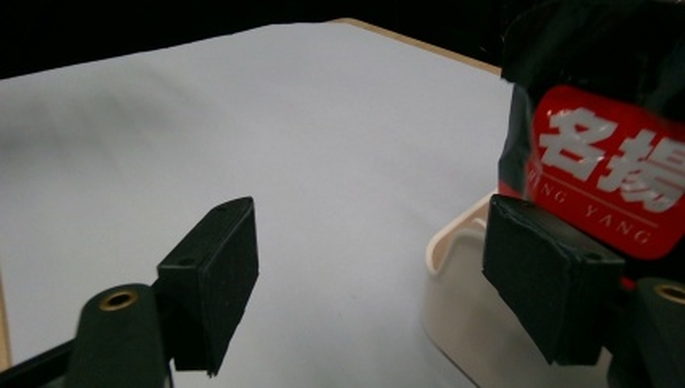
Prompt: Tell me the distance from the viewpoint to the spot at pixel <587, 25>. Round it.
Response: The spot at pixel <587, 25> lies at roughly 9 cm from the camera.

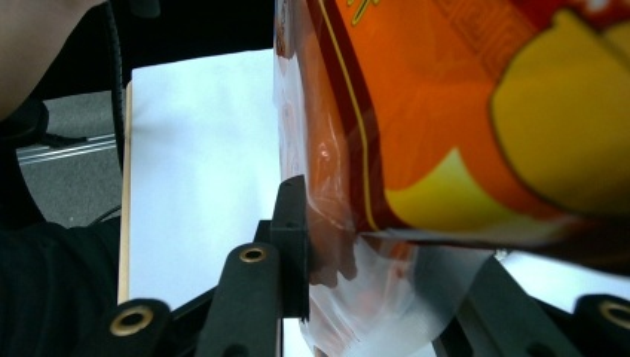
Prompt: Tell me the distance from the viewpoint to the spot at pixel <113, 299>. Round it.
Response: The spot at pixel <113, 299> lies at roughly 34 cm from the camera.

